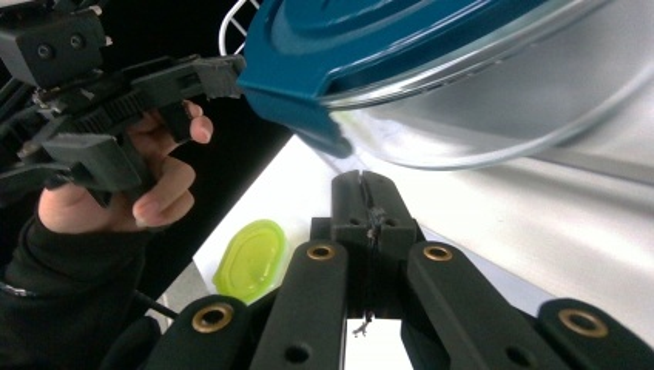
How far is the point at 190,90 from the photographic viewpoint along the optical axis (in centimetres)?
22.2

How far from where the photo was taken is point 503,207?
295 millimetres

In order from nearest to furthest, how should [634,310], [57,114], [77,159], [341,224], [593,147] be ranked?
1. [341,224]
2. [77,159]
3. [57,114]
4. [634,310]
5. [593,147]

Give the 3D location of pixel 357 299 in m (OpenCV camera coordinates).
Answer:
(0.008, 0.028, 0.083)

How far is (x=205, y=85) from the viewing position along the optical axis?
219mm

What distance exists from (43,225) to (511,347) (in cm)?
29.1

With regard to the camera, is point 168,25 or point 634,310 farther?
point 168,25

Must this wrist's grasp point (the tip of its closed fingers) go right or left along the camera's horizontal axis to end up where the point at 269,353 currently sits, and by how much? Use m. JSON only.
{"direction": "left", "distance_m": 0.017}

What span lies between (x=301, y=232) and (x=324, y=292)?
39.5 cm

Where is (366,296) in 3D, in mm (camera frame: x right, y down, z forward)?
(10, 28, 82)

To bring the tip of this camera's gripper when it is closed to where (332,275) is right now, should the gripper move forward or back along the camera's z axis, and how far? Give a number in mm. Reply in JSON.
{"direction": "back", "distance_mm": 47}

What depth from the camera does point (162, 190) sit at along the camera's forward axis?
0.23 metres

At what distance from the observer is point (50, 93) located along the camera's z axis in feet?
0.60

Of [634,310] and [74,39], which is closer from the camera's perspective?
[74,39]

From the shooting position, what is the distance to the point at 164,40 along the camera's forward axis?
98.6cm

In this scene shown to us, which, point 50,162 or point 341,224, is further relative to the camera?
point 50,162

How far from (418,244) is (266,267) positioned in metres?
0.32

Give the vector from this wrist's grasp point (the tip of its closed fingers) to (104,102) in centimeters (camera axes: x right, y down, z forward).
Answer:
(-14.1, -5.6, 8.6)

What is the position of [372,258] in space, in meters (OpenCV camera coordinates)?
(0.011, 0.018, 0.080)

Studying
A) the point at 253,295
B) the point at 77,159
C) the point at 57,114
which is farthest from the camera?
the point at 253,295

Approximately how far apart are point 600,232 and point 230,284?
35.2 centimetres

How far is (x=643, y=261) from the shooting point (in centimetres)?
22.1

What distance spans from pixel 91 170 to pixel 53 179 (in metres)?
0.03

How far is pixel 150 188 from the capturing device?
234 millimetres

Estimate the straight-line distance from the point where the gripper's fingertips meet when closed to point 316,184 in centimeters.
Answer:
37.6

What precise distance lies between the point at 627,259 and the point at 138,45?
1.14m

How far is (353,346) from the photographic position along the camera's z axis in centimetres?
32.3
